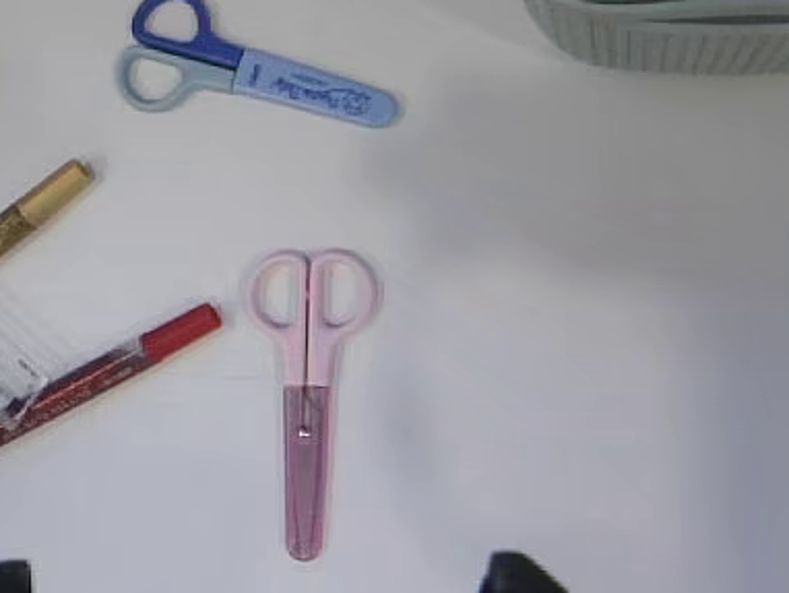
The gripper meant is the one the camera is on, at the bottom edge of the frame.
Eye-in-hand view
Q: how far are the fingertips from the scissors at (211, 65)? Tell me briefly.
Answer:
Around 34 centimeters, I'd say.
